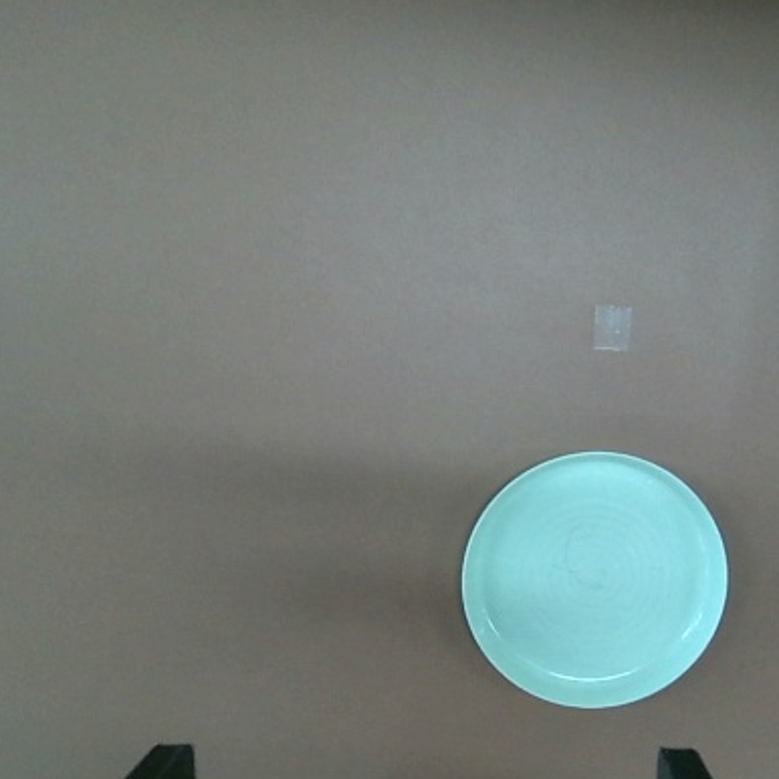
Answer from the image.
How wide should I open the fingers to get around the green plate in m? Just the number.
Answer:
0.183
